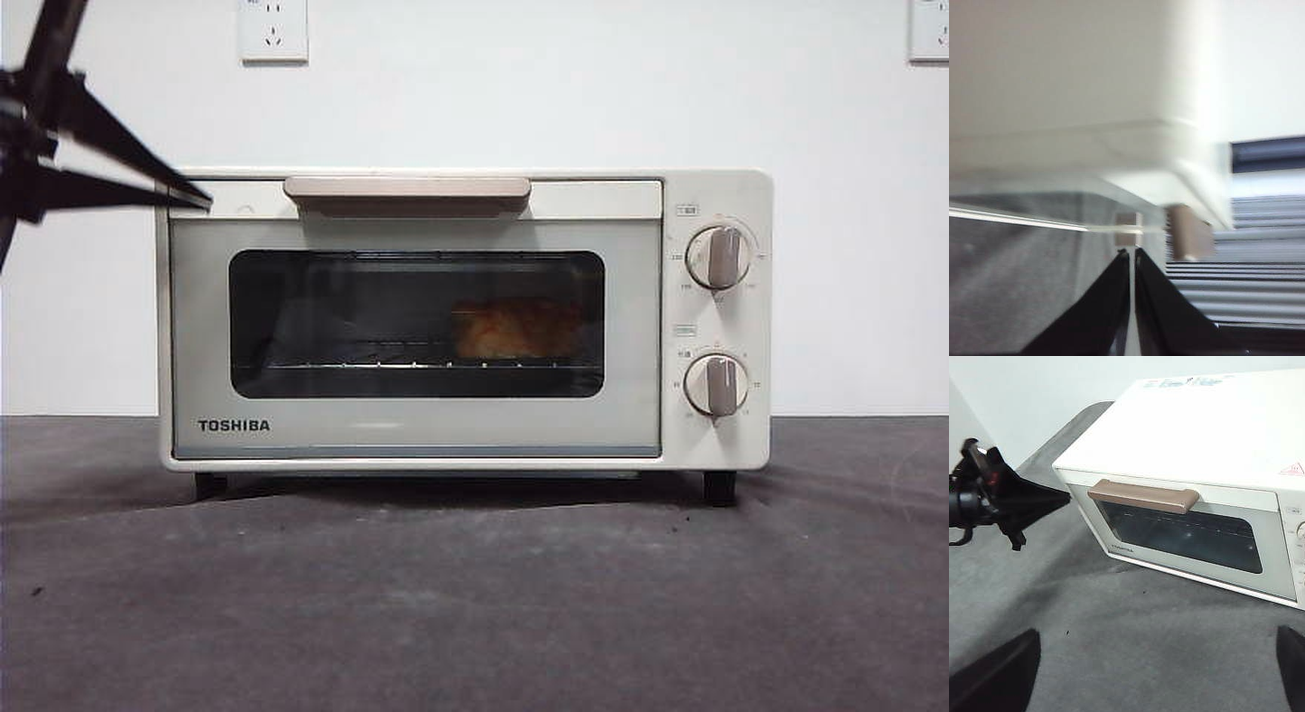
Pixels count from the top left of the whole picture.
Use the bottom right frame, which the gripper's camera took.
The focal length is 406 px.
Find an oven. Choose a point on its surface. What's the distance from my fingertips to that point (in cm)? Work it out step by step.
Where the fingertips would meet: at (1161, 640), depth ≈ 12.3 cm
Oven: at (1241, 427), depth ≈ 42.8 cm
Forward = object depth - fingertip depth = 42.8 - 12.3 = 30.5 cm
Right of the fingertips ≈ 8.7 cm
Down from the fingertips ≈ -15.0 cm
Distance = √(forward² + right² + down²) = √(30.5² + 8.7² + (-15.0)²) = 35.1 cm
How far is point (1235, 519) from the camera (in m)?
0.409
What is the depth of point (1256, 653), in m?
0.466
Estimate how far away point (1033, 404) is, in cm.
127.5
